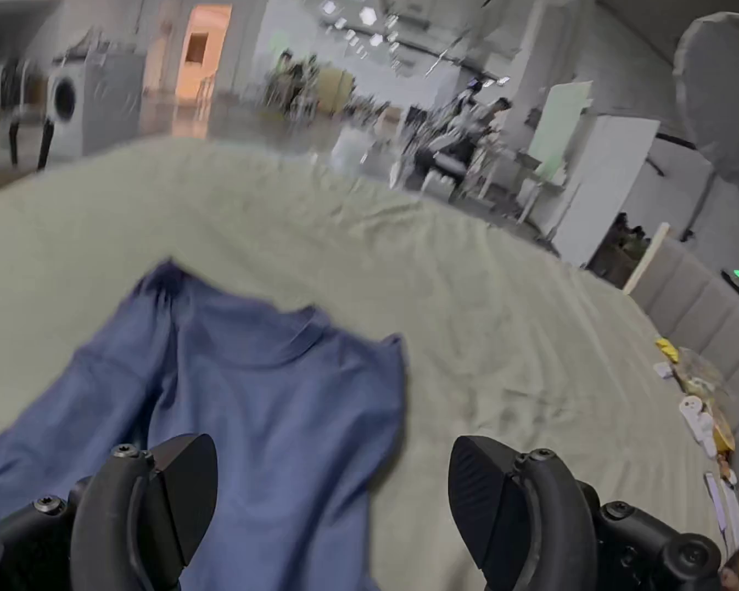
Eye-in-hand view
Prompt: What's the distance from my viewpoint to the surface at (244, 45)? Answer in a sentence.
Response: It's 4.69 metres away.

Prompt: Compare the depth of the surface at (400, 475) and the surface at (498, 198). Which is farther? Tell me briefly.
Response: the surface at (498, 198)

Prompt: Of the two, the surface at (253, 473) and the surface at (292, 69), which is closest to the camera? Tell me briefly.
Response: the surface at (253, 473)

Prompt: Of the two, the surface at (257, 100) and the surface at (223, 207), which is closest to the camera? Answer in a sentence.
Response: The surface at (223, 207) is nearer the lens.

Prompt: I'm wondering how far the surface at (223, 207) is from the surface at (257, 100). Tell me briefly.
Response: Around 6.61 metres, point to point.

